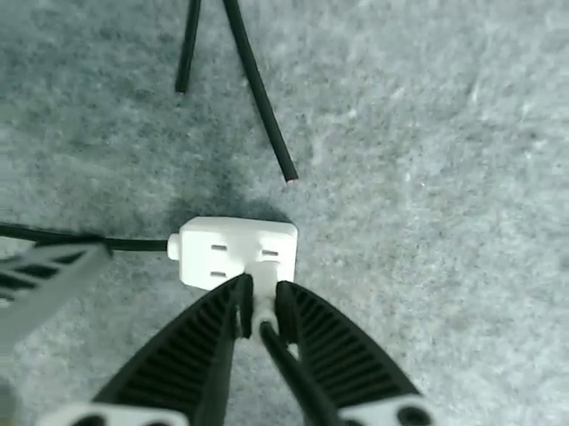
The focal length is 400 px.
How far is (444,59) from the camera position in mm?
164

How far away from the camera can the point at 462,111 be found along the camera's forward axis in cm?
16.7

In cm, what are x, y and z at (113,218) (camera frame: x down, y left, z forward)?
(0.2, 8.5, 18.8)

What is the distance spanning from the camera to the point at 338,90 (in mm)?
169

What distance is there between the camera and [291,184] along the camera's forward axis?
0.178 m

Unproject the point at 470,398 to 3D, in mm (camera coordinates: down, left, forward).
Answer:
(88, -84, 192)

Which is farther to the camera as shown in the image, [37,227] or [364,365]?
[37,227]

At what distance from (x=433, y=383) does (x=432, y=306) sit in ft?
0.130

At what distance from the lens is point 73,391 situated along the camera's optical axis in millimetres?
207

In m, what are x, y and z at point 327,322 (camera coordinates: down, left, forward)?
(0.028, -0.009, 0.103)

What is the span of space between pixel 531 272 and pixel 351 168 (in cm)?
9.2

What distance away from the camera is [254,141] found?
0.577ft

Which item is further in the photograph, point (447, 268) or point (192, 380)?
point (447, 268)

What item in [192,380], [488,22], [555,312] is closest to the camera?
[192,380]

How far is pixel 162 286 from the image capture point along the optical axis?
0.193 meters

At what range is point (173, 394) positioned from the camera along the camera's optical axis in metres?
0.080

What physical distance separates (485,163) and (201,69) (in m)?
0.127

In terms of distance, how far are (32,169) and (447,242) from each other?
19.1cm

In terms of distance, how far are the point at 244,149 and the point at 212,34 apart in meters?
0.049

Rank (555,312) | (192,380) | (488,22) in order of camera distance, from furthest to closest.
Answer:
1. (555,312)
2. (488,22)
3. (192,380)

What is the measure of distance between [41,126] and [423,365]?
0.678 ft

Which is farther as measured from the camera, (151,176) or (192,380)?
(151,176)

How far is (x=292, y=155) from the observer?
0.175 metres
